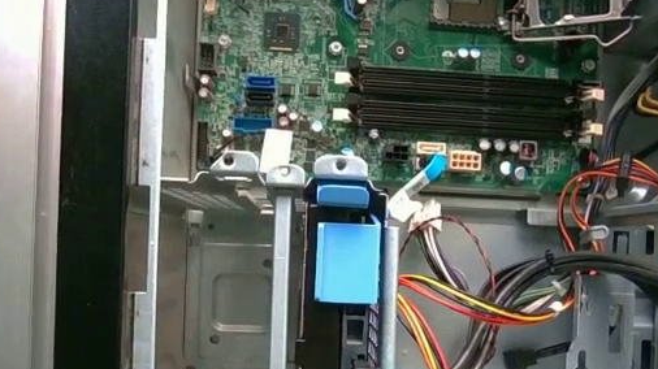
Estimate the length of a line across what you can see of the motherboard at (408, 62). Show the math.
True size ≈ 24.3 cm
Endpoints: (198, 62), (596, 62)
Size in pixels = 596 − 198 = 398 px
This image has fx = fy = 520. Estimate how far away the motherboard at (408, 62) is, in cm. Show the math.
Distance = focal length × true size ÷ size in pixels = 520 × 24.3 ÷ 398 = 31.7 cm
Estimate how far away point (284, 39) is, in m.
0.306
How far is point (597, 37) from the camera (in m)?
0.305
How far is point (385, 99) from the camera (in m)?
0.307
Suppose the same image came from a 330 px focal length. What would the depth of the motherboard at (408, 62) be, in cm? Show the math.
Distance = focal length × true size ÷ size in pixels = 330 × 24.3 ÷ 398 = 20.1 cm
